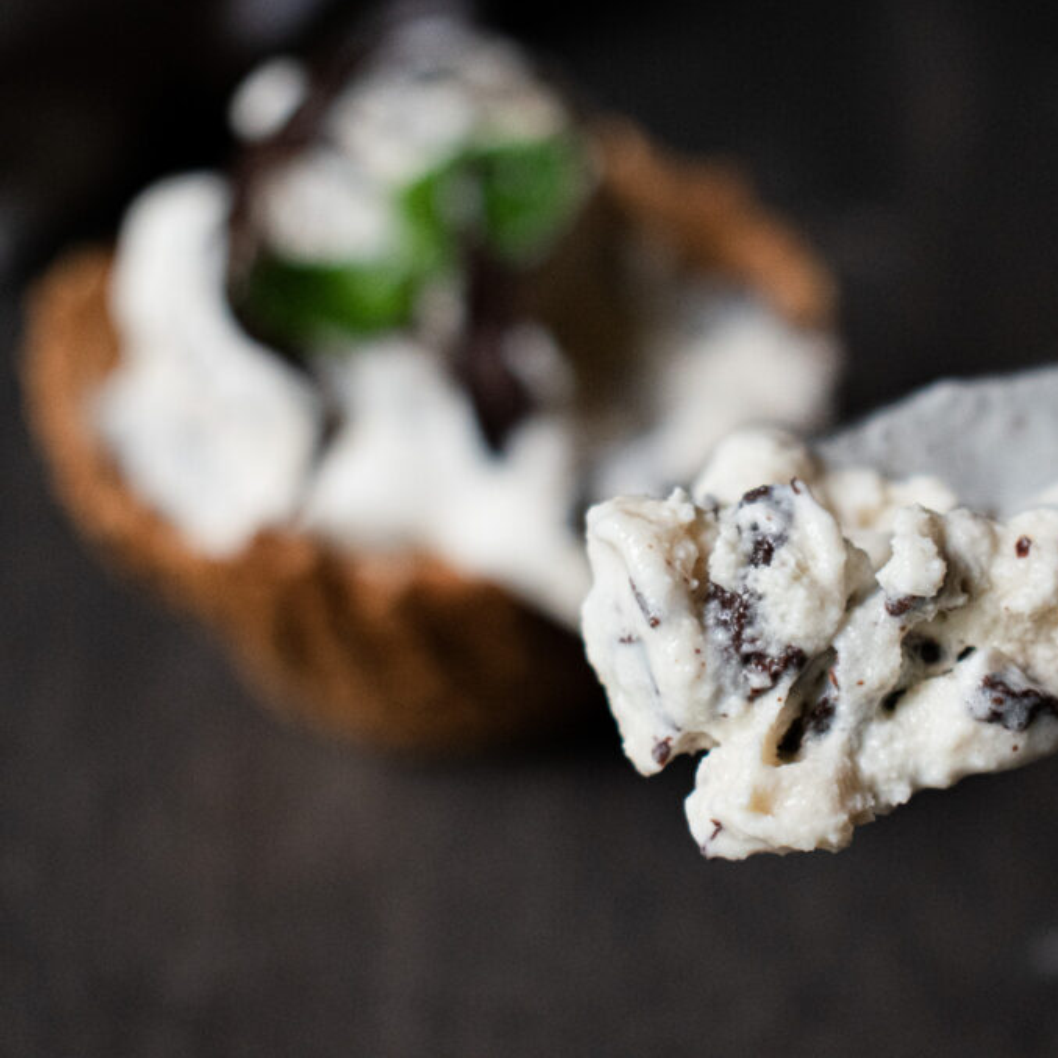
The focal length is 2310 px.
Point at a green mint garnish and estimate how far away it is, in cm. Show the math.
Pixel: (428, 243)
Opposite edges: (257, 328), (586, 160)
Size in pixels = √((586 − 257)² + (328 − 160)²) = 369 px
Actual size ≈ 4.8 cm
Depth = focal length × actual size ÷ size in pixels = 2310 × 4.8 ÷ 369 = 30.0 cm
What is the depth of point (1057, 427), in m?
0.235
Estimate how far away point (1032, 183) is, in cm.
38.5
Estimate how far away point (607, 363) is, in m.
0.317
